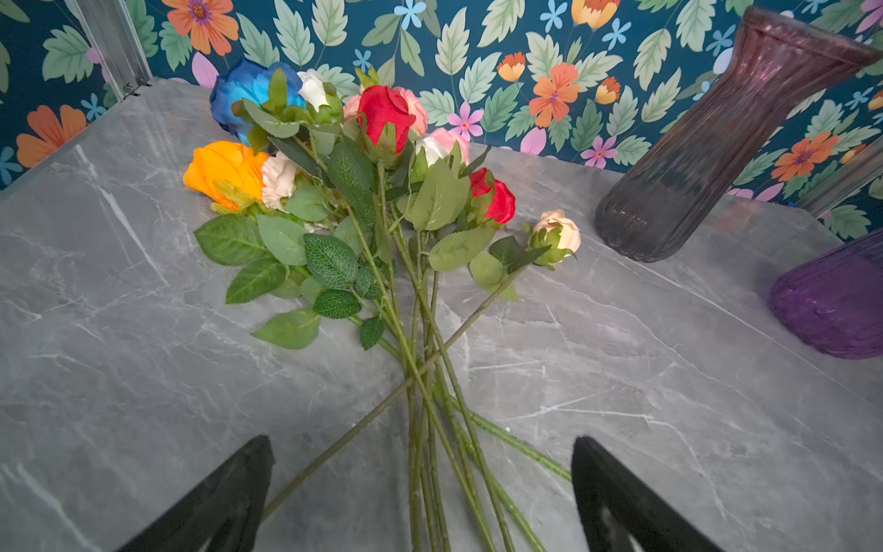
- If the image were cropped to keep only x < width / 2, would the smoky mauve vase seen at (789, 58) be cut out?
- Yes.
- If the smoky mauve vase is tapped gently on its right side as the camera sees it, so it shifts a bit, are the larger red rose seen at (381, 104) and the smoky mauve vase further apart or closer together afterwards?
- Closer together.
